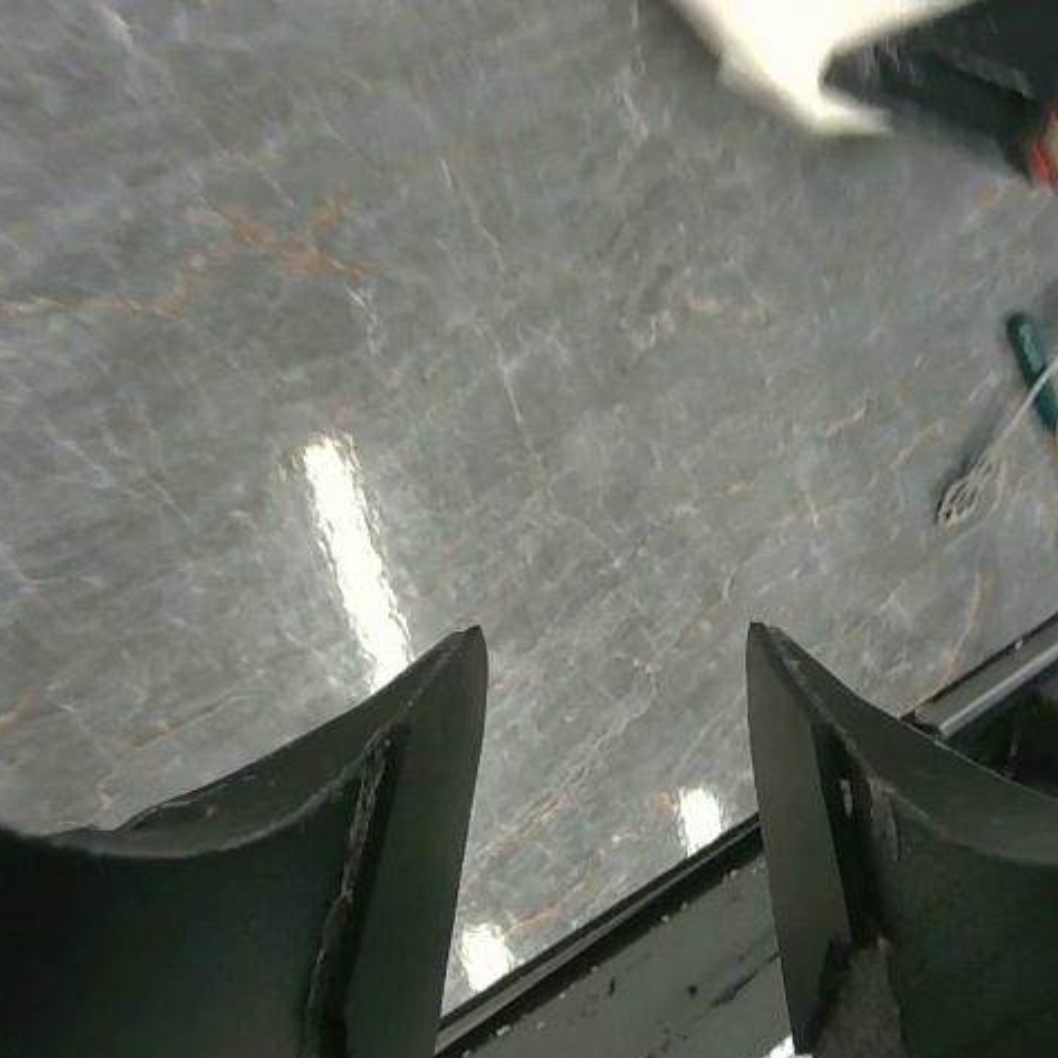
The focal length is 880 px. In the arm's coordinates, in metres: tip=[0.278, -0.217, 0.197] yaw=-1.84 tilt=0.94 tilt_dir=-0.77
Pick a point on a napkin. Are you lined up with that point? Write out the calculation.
Napkin: pixel (773, 50)
Spot straight below the gripper: (318, 551)
Error right in the picture ≈ 0.185 m
Error up in the picture ≈ 0.205 m
Picture right, in the arm's axes = (cos(yaw), sin(yaw)) = (cos(-1.84), sin(-1.84)) = (-0.266, -0.964)
Picture up, in the arm's axes = (-sin(yaw), cos(yaw)) = (0.964, -0.266)
Move = error right · picture right + error up · picture up = 0.185 · (-0.266, -0.964) + 0.205 · (0.964, -0.266) = (0.148, -0.233) m
Target = tip + move = (0.278, -0.217) + (0.148, -0.233) = (0.426, -0.450) m
Length of the move = √(0.148² + (-0.233)²) = 0.276 m
Lined up (within 0.02 m)? 0.276 ≥ 0.02, so no
